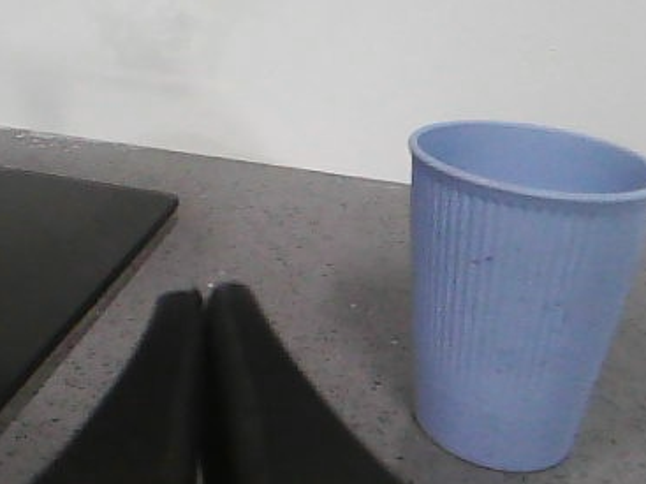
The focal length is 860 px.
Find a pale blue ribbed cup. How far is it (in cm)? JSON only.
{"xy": [530, 215], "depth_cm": 25.9}
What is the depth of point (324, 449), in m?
0.074
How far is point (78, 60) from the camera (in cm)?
61.8
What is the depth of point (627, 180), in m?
0.297
